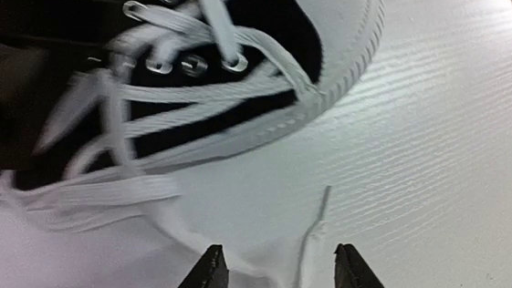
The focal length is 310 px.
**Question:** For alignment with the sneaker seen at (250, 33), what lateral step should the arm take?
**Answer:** 1.3 cm left or so.

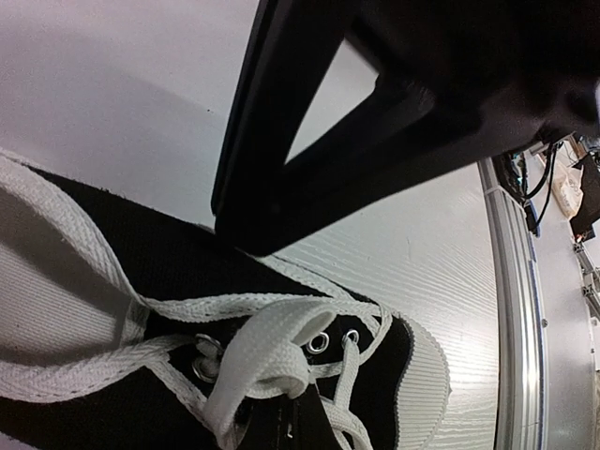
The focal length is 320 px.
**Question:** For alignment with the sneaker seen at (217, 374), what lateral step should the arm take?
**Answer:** 1.9 cm left or so.

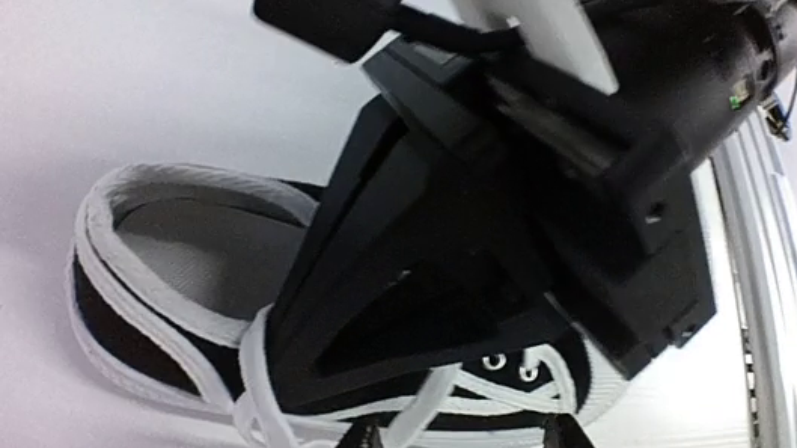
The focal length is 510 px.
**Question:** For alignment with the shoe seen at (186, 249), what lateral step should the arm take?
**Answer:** 9.9 cm left or so.

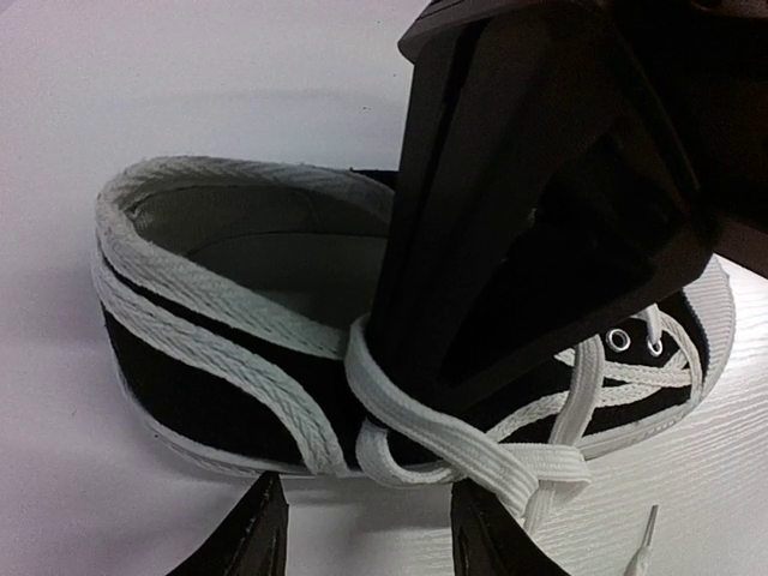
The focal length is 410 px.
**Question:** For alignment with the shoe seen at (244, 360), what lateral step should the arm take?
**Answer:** 2.3 cm left or so.

